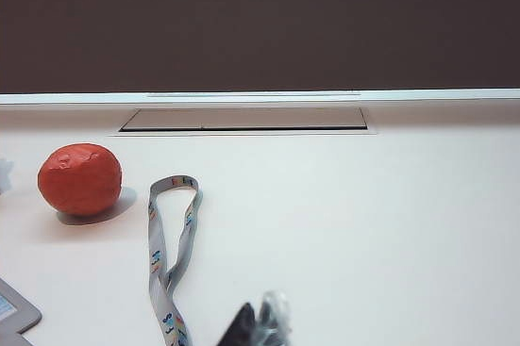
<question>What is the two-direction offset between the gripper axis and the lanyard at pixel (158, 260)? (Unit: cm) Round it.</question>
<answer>Left 11 cm, then down 19 cm</answer>
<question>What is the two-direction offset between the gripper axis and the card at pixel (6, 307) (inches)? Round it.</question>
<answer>Left 8 in, then down 7 in</answer>
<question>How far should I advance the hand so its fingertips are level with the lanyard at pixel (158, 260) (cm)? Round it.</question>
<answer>Around 19 cm</answer>
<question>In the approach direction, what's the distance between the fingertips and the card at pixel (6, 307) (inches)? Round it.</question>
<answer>Around 6 in</answer>
